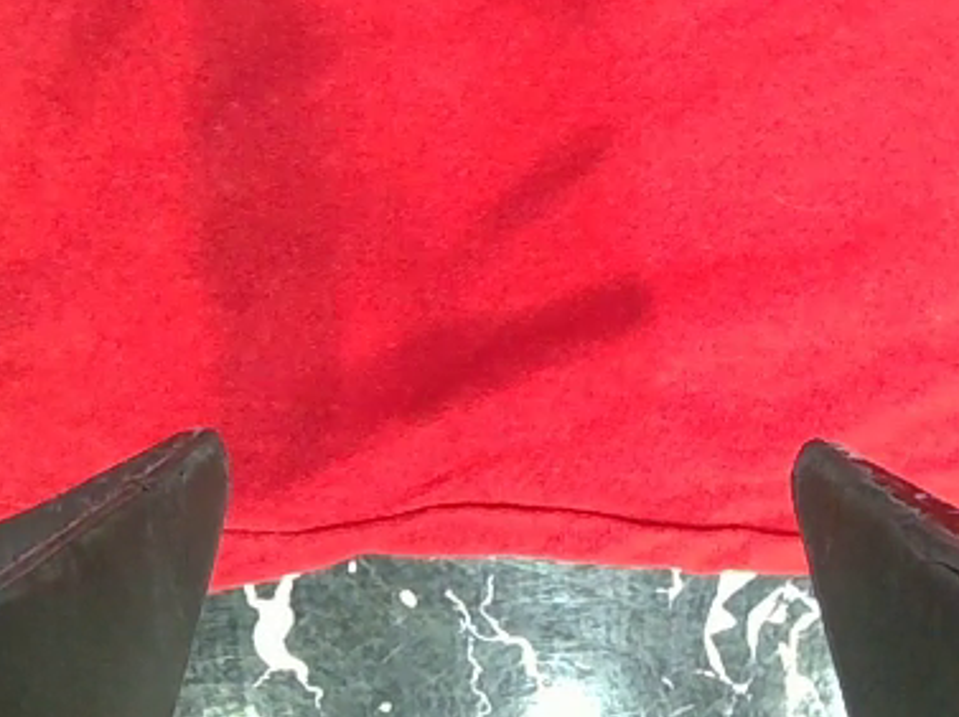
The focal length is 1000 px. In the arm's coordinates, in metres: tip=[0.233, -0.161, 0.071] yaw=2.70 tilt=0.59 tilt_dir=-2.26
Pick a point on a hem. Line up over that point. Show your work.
Hem: pixel (520, 522)
Where the gripper would land: (467, 351)
Offset right in the picture ≈ 0.012 m
Offset up in the picture ≈ -0.039 m
Picture right, in the arm's axes = (cos(yaw), sin(yaw)) = (cos(2.70), sin(2.70)) = (-0.904, 0.427)
Picture up, in the arm's axes = (-sin(yaw), cos(yaw)) = (-0.427, -0.904)
Move = offset right × picture right + offset up × picture up = 0.012 × (-0.904, 0.427) + (-0.039) × (-0.427, -0.904) = (0.006, 0.040) m
New position = tip + move = (0.233, -0.161) + (0.006, 0.040) = (0.239, -0.121) m
Length of the move = √(0.006² + 0.040²) = 0.040 m
Lined up to begin with (within 0.02 m)? 0.040 ≥ 0.02, so no
